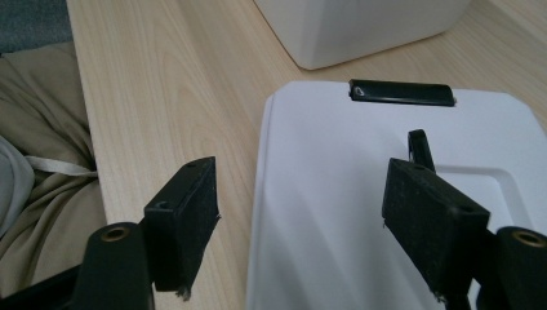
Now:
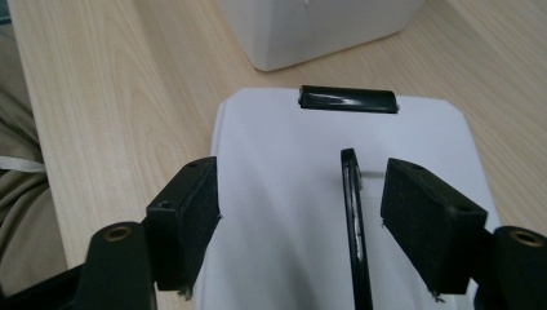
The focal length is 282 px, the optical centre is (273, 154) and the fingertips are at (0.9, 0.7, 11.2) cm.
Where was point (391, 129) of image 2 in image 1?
[449, 123]
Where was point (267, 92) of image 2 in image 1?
[316, 85]
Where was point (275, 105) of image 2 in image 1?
[324, 97]
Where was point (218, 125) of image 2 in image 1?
[266, 118]
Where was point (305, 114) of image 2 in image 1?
[355, 106]
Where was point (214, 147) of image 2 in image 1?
[264, 139]
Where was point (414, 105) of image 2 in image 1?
[473, 98]
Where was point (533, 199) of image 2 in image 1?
out of view
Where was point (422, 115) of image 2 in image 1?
[483, 108]
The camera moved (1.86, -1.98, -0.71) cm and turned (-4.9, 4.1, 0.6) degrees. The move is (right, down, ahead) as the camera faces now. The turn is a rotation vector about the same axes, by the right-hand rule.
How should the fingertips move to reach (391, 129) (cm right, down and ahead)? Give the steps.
Same point in image 1: (449, 123)
Lens distortion: small
Corrected for the turn = (449, 123) rotated by (4.9, -4.1, -0.6) degrees = (424, 98)
Shift in x = 424 - 391 = 33 px
Pixels from centre = 424 - 273 = 151 px
Depth = (focal length * move right - pixels from centre * move ahead) / shift = (282 * 1.86 - 151 * (-0.71)) / 33 = (524.52 - (-107.21)) / 33 = 631.73 / 33 = 19.1 cm
Right of the camera = (x - centre x) * depth / focal length = (391 - 273) * 19.1 / 282 = 8.0 cm
Down from the camera = (y - centre y) * depth / focal length = (129 - 154) * 19.1 / 282 = -1.7 cm
Offset = (right, down, depth) - fingertips = (8.0, -1.7, 19.1) - (0.9, 0.7, 11.2) = (7.1, -2.4, 7.9) cm
Between the fingers? no
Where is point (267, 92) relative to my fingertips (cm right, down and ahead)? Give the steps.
Same point in image 1: (316, 85)
Lens distortion: small
Corrected for the turn = (316, 85) rotated by (4.9, -4.1, -0.6) degrees = (295, 59)
Shift in y = 59 - 92 = -33 px
Pixels from centre = 59 - 154 = -95 px
Depth = (focal length * move down - pixels from centre * move ahead) / shift = (282 * (-1.98) - (-95) * (-0.71)) / (-33) = (-558.36 - 67.45) / (-33) = -625.81 / (-33) = 19.0 cm
Right of the camera = (x - centre x) * depth / focal length = (267 - 273) * 19.0 / 282 = -0.4 cm
Down from the camera = (y - centre y) * depth / focal length = (92 - 154) * 19.0 / 282 = -4.2 cm
Offset = (right, down, depth) - fingertips = (-0.4, -4.2, 19.0) - (0.9, 0.7, 11.2) = (-1.3, -4.9, 7.8) cm
Between the fingers? no
